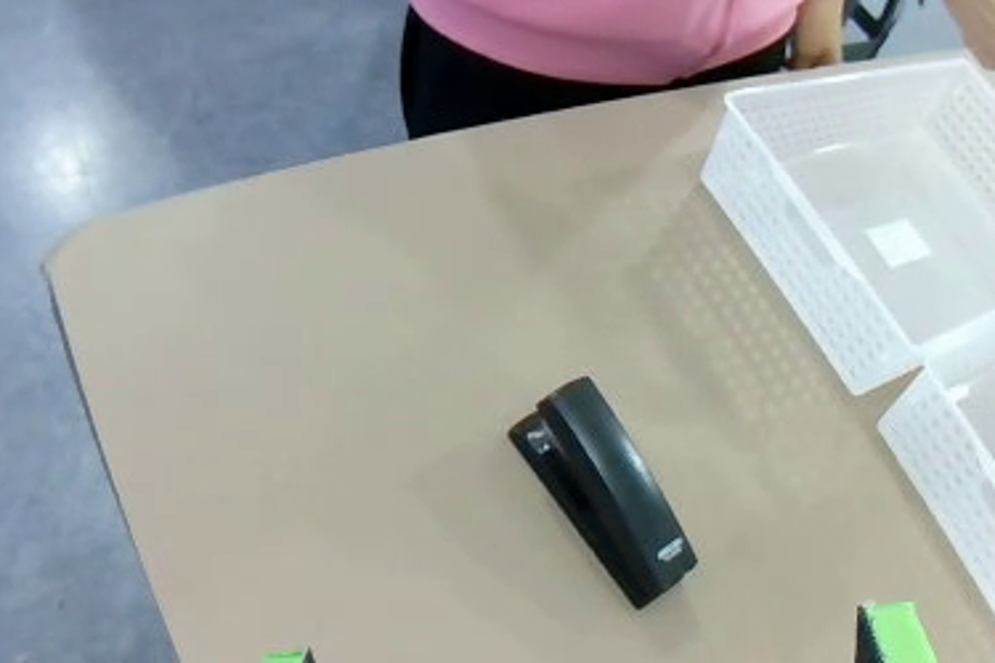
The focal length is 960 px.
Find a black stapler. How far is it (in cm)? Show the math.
Location: (571, 438)
Opposite edges: (544, 399), (678, 581)
Size in the image = √((678 − 544)² + (581 − 399)²) = 226 px
Physical size ≈ 11.2 cm
Distance from the camera = focal length × physical size ÷ size in the image = 960 × 11.2 ÷ 226 = 47.6 cm
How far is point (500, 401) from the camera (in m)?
0.532
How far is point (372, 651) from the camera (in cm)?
44.3
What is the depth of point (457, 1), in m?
0.734
